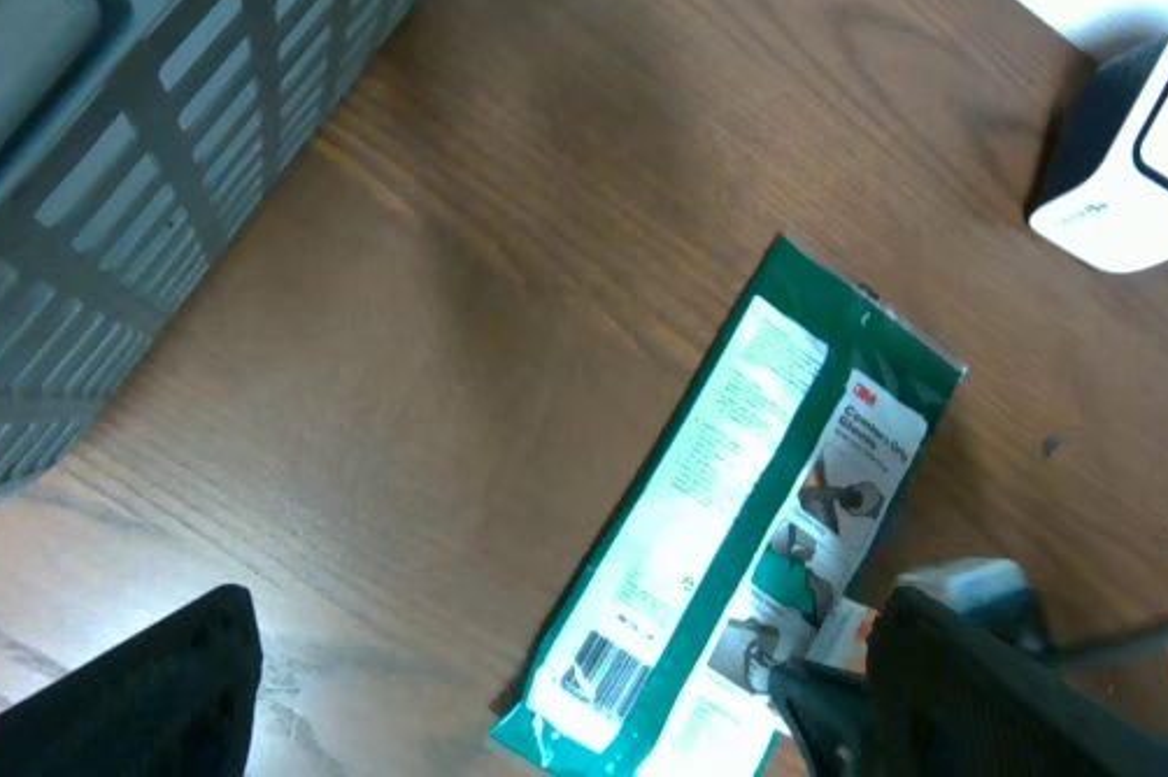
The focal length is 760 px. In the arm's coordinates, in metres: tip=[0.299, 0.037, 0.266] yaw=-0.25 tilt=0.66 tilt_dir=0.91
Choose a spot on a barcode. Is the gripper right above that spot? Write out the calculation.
Barcode: pixel (606, 673)
Going straight down, the gripper lands at: (390, 510)
Gap right in the image ≈ 0.101 m
Gap up in the image ≈ -0.077 m
Image right, in the arm's axes = (cos(yaw), sin(yaw)) = (cos(-0.25), sin(-0.25)) = (0.969, -0.247)
Image up, in the arm's axes = (-sin(yaw), cos(yaw)) = (0.247, 0.969)
Move = gap right × image right + gap up × image up = 0.101 × (0.969, -0.247) + (-0.077) × (0.247, 0.969) = (0.079, -0.100) m
New position = tip + move = (0.299, 0.037) + (0.079, -0.100) = (0.378, -0.063) m
Distance to move = √(0.079² + (-0.100)²) = 0.127 m
Lined up (within 0.02 m)? 0.127 ≥ 0.02, so no
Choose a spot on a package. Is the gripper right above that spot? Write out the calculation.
Package: pixel (706, 601)
Going straight down, the gripper lands at: (390, 510)
Gap right in the image ≈ 0.154 m
Gap up in the image ≈ -0.045 m
Image right, in the arm's axes = (cos(yaw), sin(yaw)) = (cos(-0.25), sin(-0.25)) = (0.969, -0.247)
Image up, in the arm's axes = (-sin(yaw), cos(yaw)) = (0.247, 0.969)
Move = gap right × image right + gap up × image up = 0.154 × (0.969, -0.247) + (-0.045) × (0.247, 0.969) = (0.138, -0.082) m
New position = tip + move = (0.299, 0.037) + (0.138, -0.082) = (0.437, -0.045) m
Distance to move = √(0.138² + (-0.082)²) = 0.161 m
Lined up (within 0.02 m)? 0.161 ≥ 0.02, so no
